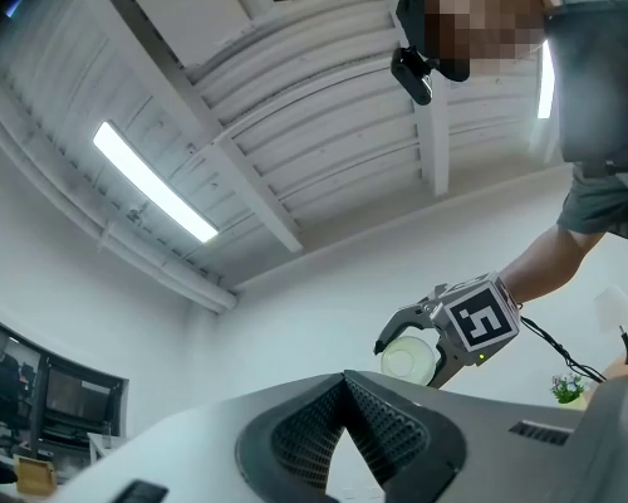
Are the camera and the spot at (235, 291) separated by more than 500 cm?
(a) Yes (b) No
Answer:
(b)
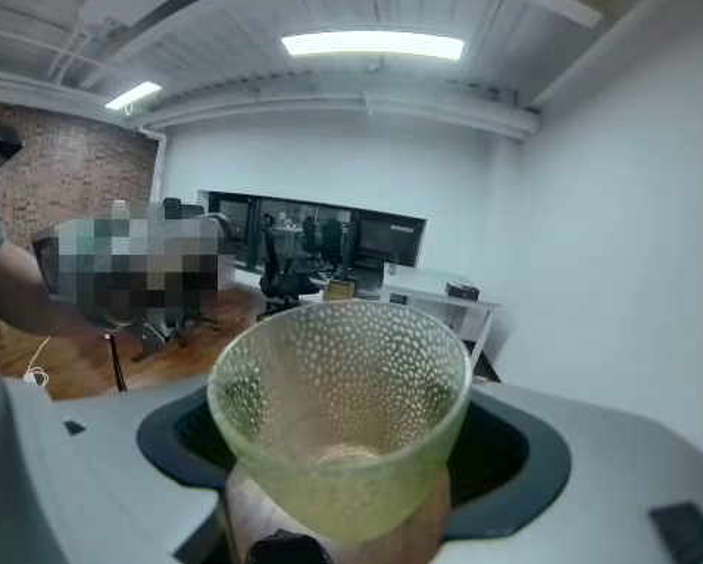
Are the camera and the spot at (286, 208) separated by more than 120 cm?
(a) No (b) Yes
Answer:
(b)
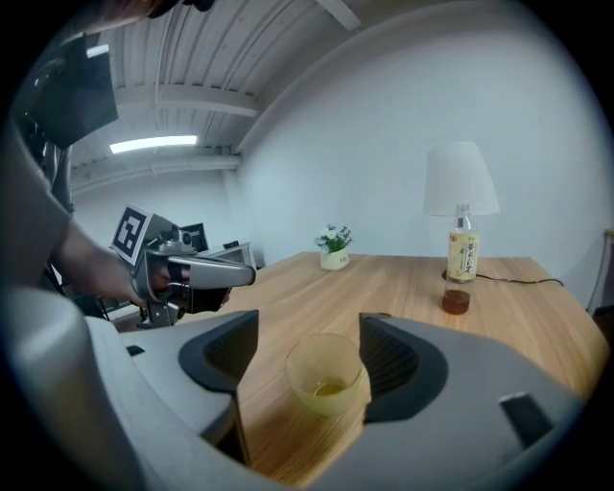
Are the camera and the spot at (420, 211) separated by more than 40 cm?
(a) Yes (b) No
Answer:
(a)
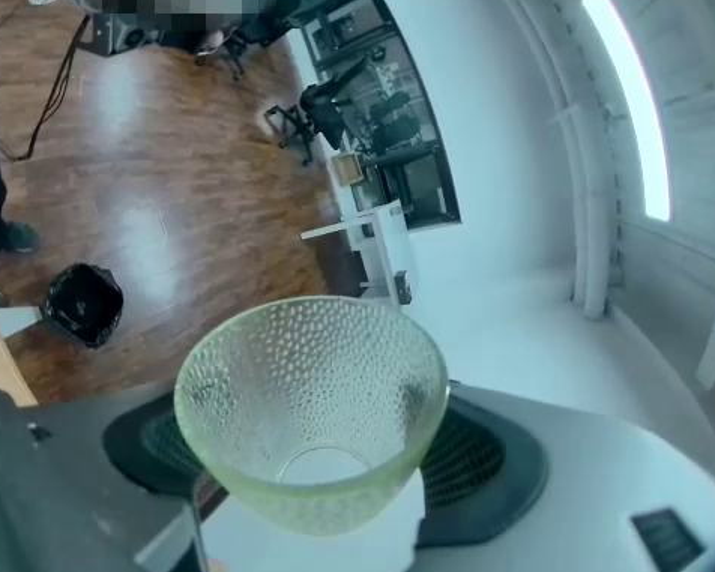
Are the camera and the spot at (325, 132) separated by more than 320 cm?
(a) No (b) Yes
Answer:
(a)
